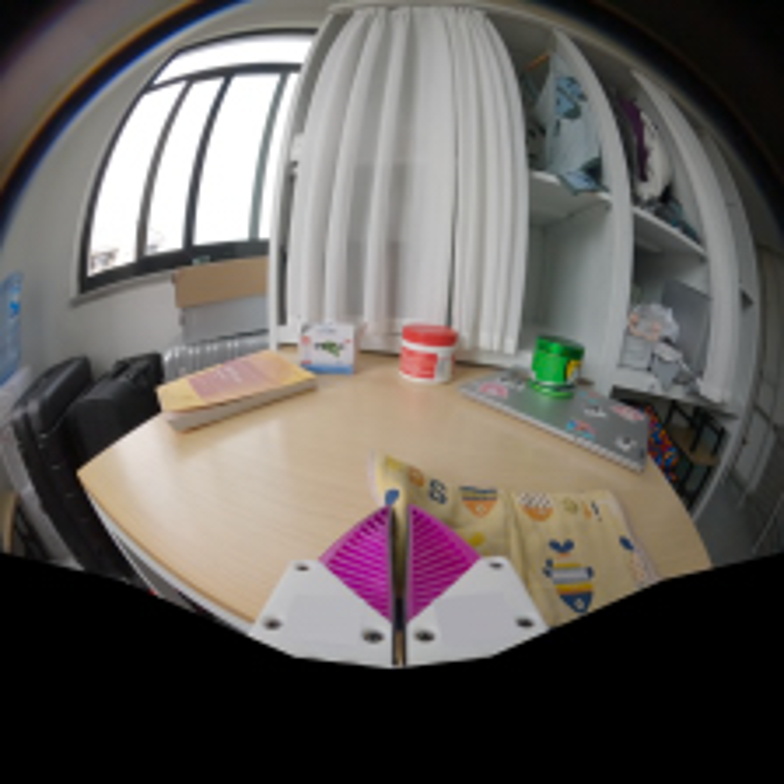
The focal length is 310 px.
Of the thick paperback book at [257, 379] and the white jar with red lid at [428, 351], the white jar with red lid is taller.
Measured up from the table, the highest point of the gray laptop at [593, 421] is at 2.0 centimeters.
